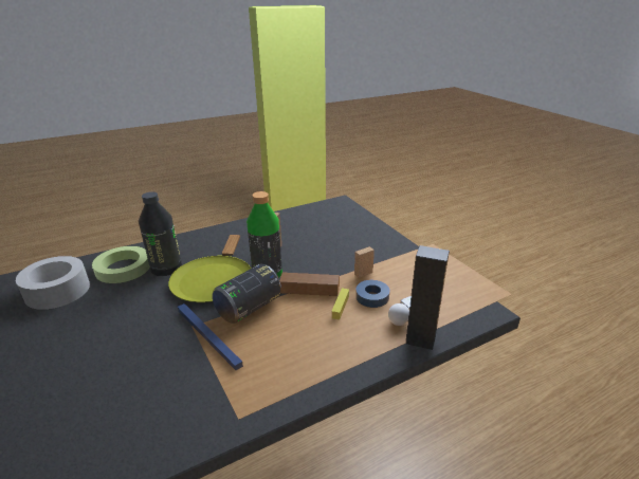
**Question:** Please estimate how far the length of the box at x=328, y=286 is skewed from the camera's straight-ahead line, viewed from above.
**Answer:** ~83 deg

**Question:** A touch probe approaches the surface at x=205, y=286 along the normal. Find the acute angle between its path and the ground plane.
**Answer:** ~90 deg

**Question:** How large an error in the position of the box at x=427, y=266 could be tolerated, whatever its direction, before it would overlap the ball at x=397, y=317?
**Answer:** ~1.0 centimetres

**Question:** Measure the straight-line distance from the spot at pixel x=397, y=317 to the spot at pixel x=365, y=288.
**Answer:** ~11.5 centimetres

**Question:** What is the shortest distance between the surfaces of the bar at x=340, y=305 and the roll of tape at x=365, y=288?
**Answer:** ~1.3 centimetres

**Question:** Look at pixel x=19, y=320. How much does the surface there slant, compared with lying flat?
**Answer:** ~0 deg

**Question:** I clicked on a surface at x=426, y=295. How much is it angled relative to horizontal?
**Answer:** ~90 deg

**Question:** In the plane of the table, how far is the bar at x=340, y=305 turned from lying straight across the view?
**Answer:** ~73 deg

